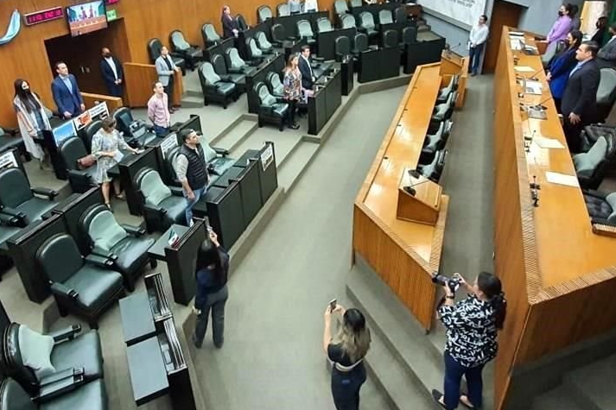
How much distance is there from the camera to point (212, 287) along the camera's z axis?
387 centimetres

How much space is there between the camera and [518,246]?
332 cm

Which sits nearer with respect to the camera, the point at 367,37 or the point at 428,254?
the point at 428,254

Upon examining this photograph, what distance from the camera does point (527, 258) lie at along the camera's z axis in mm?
3030

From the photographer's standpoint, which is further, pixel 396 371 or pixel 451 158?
pixel 451 158

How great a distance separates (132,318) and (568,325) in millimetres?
3080

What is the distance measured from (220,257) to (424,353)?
1838 mm

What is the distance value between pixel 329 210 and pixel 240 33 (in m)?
5.47

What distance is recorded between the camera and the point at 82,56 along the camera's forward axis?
8.87m

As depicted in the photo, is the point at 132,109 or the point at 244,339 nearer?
the point at 244,339

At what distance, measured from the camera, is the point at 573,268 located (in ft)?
10.2

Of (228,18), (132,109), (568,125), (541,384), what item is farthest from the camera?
(228,18)

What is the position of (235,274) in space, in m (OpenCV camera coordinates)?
(-0.82, 0.78, 5.26)

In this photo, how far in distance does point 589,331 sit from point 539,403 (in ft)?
1.94

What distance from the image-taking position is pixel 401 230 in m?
4.27

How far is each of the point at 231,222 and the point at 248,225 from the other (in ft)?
1.52

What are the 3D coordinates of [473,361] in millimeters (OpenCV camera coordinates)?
(1048, 989, 3024)

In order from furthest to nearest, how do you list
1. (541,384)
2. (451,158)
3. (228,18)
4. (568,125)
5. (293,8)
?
1. (293,8)
2. (228,18)
3. (451,158)
4. (568,125)
5. (541,384)

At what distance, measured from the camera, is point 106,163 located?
5.40 meters

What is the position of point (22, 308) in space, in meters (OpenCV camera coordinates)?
(-2.61, 0.95, 4.21)

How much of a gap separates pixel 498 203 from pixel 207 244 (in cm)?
317

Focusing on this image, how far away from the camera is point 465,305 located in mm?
2943

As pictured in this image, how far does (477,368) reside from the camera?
10.2 ft
